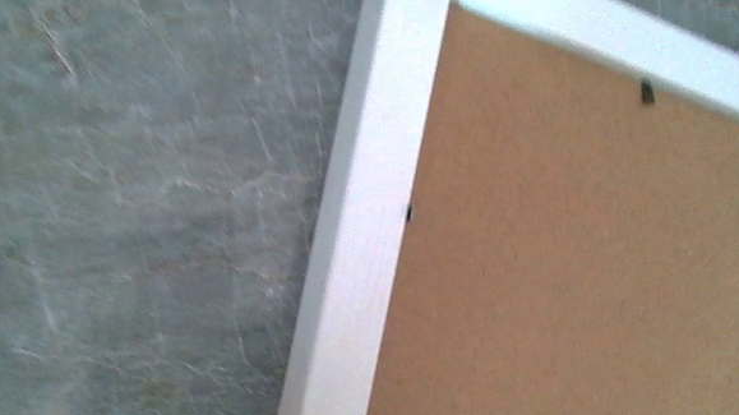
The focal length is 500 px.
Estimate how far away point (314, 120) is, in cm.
15.3
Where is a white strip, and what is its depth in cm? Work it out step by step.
Pixel: (369, 179)
Opposite edges: (309, 268), (390, 285)
Apparent size = √((390 − 309)² + (285 − 268)²) = 83 px
True size ≈ 2.5 cm
Distance = focal length × true size ÷ apparent size = 500 × 2.5 ÷ 83 = 15.1 cm
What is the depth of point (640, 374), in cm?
17.6
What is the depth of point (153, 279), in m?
0.141
